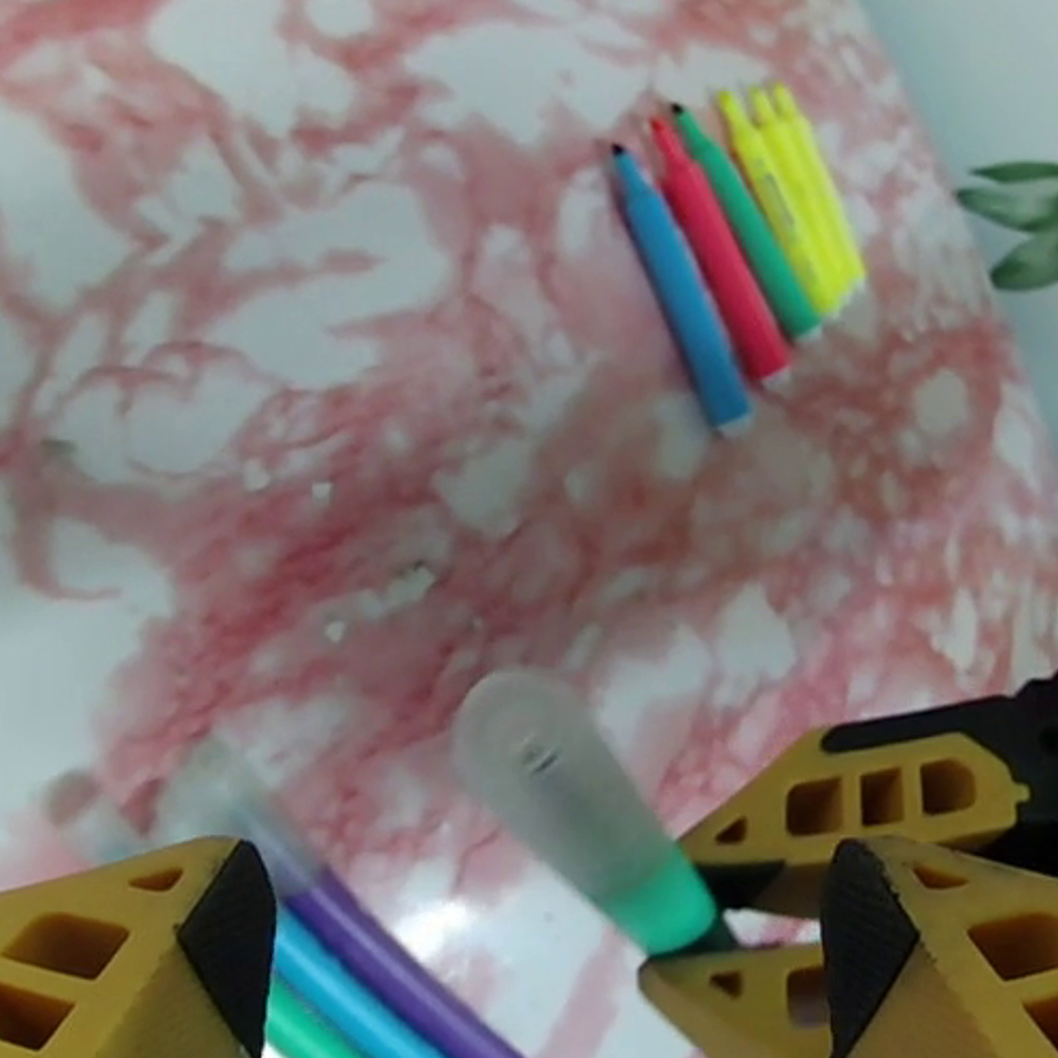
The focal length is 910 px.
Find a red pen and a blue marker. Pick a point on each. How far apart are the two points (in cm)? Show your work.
Red pen: at (746, 317), depth ~ 36.2 cm
Blue marker: at (659, 241), depth ~ 34.1 cm
Offset across the image ~ 4.6 cm
Depth offset = 36.2 - 34.1 = 2.1 cm
Straight-line distance = sqrt(offset across the image**2 + depth offset**2) = sqrt(4.6**2 + 2.1**2) = 5.1 cm
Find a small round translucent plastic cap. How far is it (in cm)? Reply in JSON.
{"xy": [534, 761], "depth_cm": 9.0}
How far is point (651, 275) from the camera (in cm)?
34.5
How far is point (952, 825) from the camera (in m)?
0.127
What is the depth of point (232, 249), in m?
0.237
